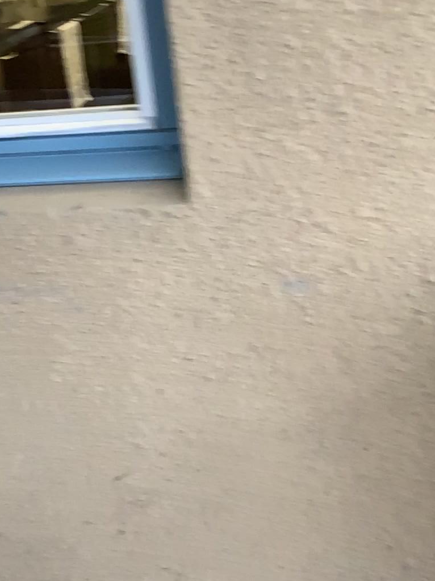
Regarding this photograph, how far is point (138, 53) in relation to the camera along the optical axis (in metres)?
1.50

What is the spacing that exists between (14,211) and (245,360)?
449mm

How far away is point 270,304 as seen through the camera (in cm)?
144

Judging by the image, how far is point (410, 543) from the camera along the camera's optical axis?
1.59 meters

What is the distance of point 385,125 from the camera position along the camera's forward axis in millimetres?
1289

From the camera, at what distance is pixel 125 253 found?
1450 millimetres

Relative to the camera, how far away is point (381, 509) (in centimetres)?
157

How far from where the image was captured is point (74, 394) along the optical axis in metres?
1.59

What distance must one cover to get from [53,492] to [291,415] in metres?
0.50

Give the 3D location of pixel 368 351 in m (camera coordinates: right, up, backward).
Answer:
(0.24, -0.10, -1.45)

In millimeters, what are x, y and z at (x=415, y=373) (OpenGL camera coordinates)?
(309, -130, -1446)

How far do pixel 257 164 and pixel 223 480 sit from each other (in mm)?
584

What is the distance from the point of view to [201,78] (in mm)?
1307

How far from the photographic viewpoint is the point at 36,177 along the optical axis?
1513 mm

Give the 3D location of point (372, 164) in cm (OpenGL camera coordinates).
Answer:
(22, 18, -132)
